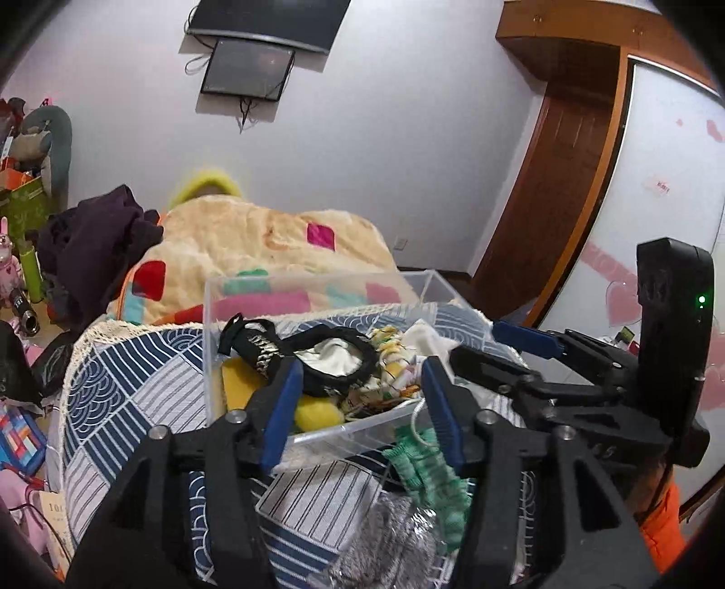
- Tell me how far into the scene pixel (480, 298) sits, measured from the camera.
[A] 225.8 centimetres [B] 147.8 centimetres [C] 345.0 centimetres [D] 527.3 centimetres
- A
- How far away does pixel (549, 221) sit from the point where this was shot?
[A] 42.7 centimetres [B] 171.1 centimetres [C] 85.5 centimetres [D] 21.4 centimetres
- B
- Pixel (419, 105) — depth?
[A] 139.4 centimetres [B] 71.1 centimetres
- A
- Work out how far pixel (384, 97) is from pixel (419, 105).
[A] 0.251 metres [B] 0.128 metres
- A
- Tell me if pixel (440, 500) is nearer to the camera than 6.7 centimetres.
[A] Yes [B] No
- B
